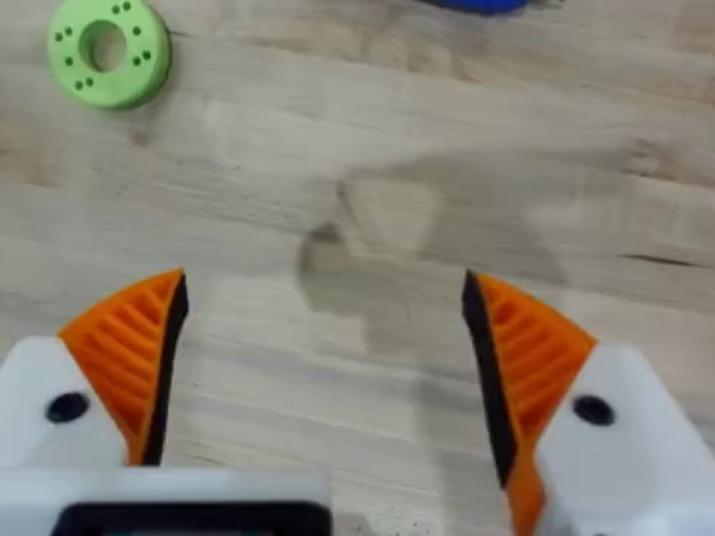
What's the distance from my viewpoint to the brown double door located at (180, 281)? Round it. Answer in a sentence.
No brown double door in view, so I can't say.
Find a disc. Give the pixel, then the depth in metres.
(109, 48), 0.41 m
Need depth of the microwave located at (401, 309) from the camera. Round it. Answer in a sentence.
I don't see a microwave.
